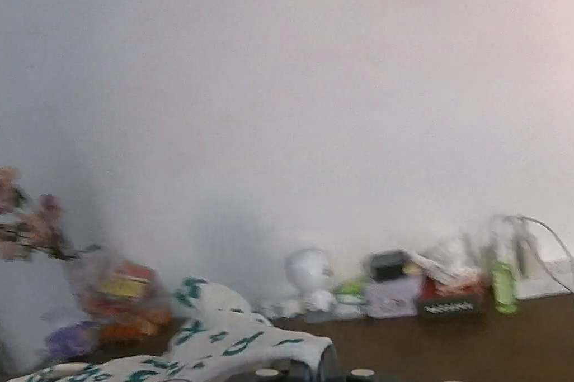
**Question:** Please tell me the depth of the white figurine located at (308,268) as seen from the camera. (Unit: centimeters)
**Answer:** 76.6 cm

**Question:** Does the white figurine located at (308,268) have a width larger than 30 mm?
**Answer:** yep

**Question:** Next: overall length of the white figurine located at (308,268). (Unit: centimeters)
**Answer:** 12.3 cm

